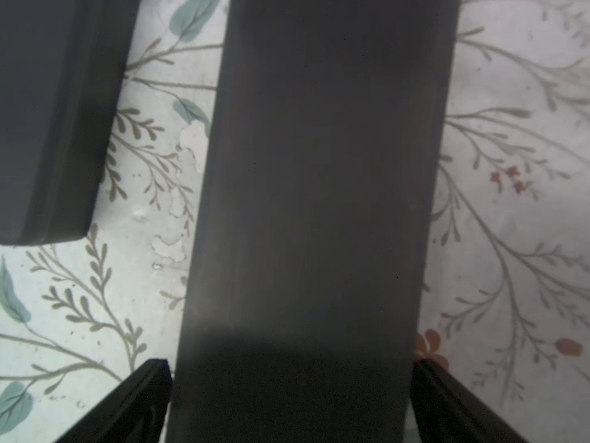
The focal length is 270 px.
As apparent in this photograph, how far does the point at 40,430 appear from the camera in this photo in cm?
11.1

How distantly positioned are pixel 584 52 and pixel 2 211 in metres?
0.209

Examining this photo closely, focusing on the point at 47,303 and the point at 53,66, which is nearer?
the point at 53,66

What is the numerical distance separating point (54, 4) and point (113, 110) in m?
0.034

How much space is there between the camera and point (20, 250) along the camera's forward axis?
0.116 metres

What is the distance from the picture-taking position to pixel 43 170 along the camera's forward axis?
91 mm

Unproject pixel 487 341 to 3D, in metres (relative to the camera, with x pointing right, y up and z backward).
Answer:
(0.069, -0.040, -0.099)

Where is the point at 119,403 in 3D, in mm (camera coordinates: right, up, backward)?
(-47, -46, -72)

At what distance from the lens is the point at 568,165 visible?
9.9 centimetres

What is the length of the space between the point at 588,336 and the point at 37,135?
19.9cm

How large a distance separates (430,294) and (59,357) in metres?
0.152

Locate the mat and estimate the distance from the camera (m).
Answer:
(536, 235), 0.099 m

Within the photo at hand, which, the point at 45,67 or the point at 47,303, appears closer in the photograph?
the point at 45,67

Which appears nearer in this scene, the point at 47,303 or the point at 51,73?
the point at 51,73

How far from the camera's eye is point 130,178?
0.113 meters

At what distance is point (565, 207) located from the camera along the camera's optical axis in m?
0.099

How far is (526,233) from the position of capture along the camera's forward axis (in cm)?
9.9

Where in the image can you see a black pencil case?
(325,172)

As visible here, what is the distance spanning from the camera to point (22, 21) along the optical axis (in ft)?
0.303
